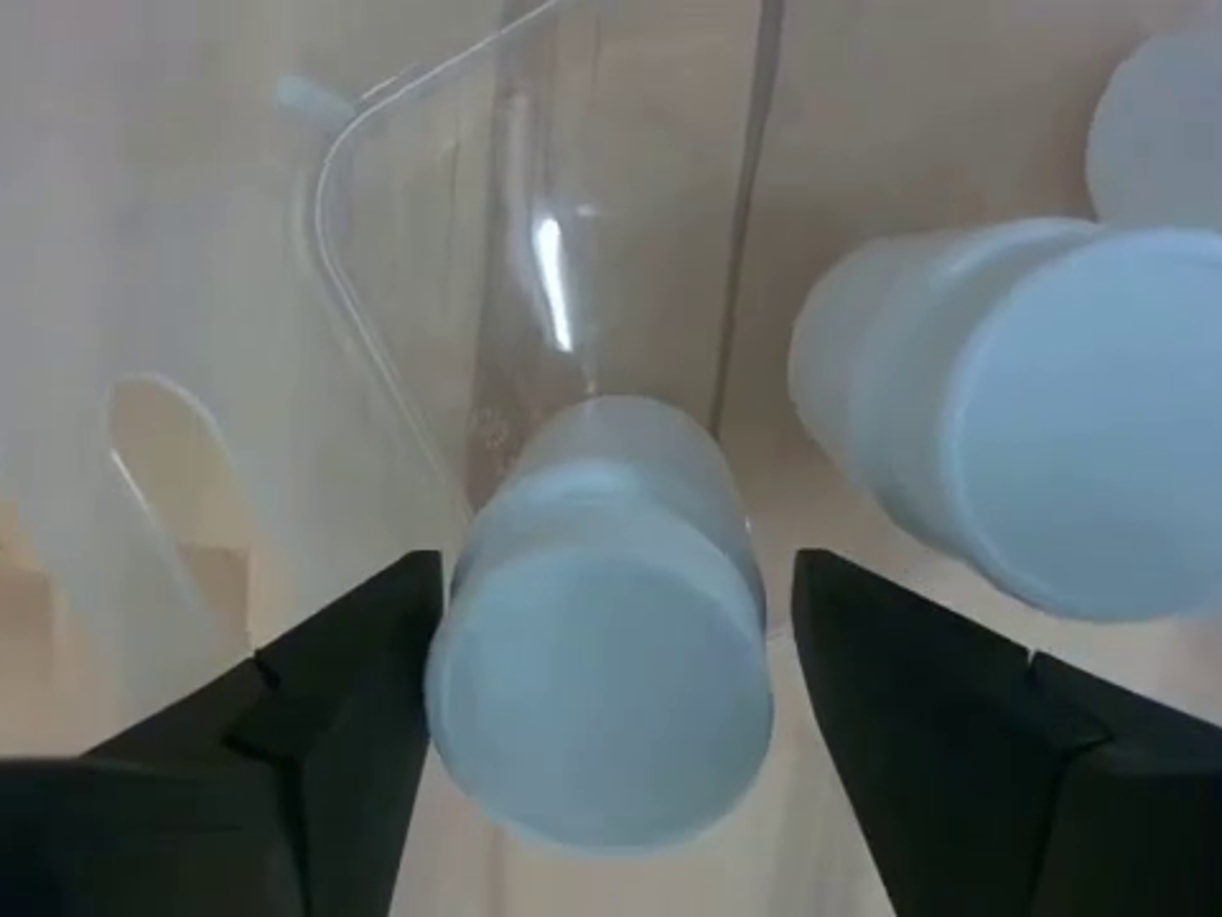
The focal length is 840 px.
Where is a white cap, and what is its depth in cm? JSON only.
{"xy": [1149, 431], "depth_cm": 7.4}
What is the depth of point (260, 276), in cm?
15.7
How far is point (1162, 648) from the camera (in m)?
0.152
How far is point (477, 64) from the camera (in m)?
0.145
